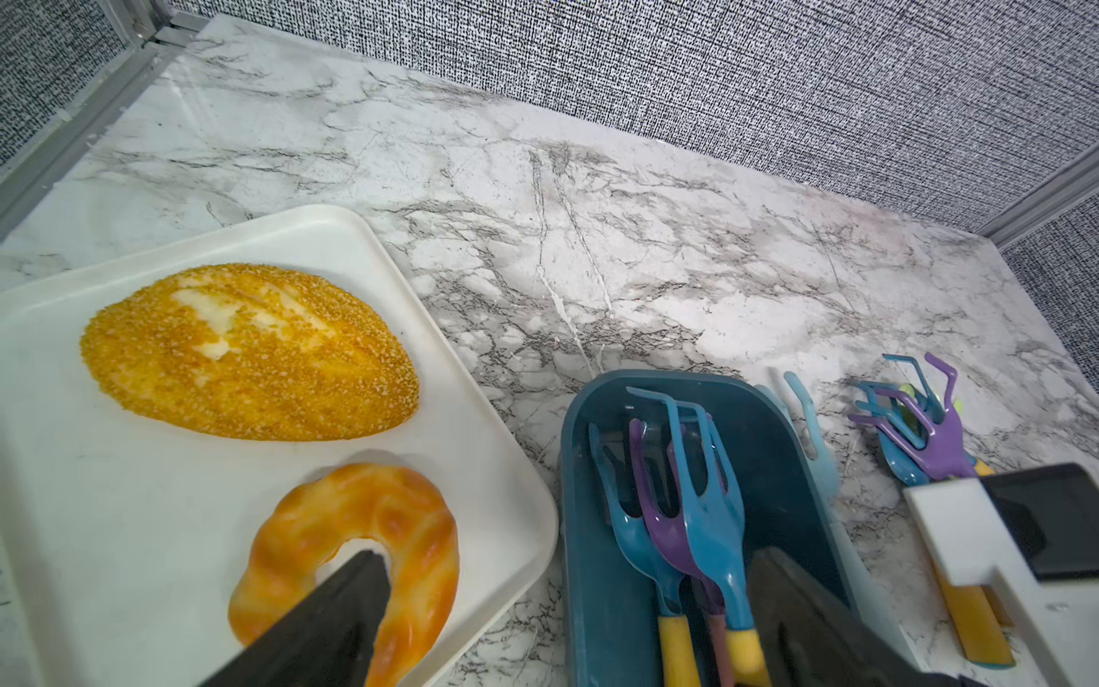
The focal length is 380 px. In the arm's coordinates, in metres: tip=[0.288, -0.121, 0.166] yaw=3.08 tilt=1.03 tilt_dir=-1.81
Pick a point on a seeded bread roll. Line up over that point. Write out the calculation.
Seeded bread roll: pixel (242, 351)
Spot straight below the gripper: (487, 582)
Gap right in the picture ≈ -0.139 m
Gap up in the picture ≈ 0.095 m
Picture right, in the arm's axes = (cos(yaw), sin(yaw)) = (cos(3.08), sin(3.08)) = (-0.998, 0.062)
Picture up, in the arm's axes = (-sin(yaw), cos(yaw)) = (-0.062, -0.998)
Move = gap right × picture right + gap up × picture up = -0.139 × (-0.998, 0.062) + 0.095 × (-0.062, -0.998) = (0.133, -0.103) m
New position = tip + move = (0.288, -0.121) + (0.133, -0.103) = (0.421, -0.224) m
Distance to move = √(0.133² + (-0.103)²) = 0.168 m
Lined up already (within 0.02 m)? 0.168 ≥ 0.02, so no
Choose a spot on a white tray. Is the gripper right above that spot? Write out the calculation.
White tray: pixel (135, 502)
Spot straight below the gripper: (487, 582)
Gap right in the picture ≈ -0.185 m
Gap up in the picture ≈ 0.035 m
Picture right, in the arm's axes = (cos(yaw), sin(yaw)) = (cos(3.08), sin(3.08)) = (-0.998, 0.062)
Picture up, in the arm's axes = (-sin(yaw), cos(yaw)) = (-0.062, -0.998)
Move = gap right × picture right + gap up × picture up = -0.185 × (-0.998, 0.062) + 0.035 × (-0.062, -0.998) = (0.182, -0.046) m
New position = tip + move = (0.288, -0.121) + (0.182, -0.046) = (0.470, -0.167) m
Distance to move = √(0.182² + (-0.046)²) = 0.188 m
Lined up (within 0.02 m)? 0.188 ≥ 0.02, so no
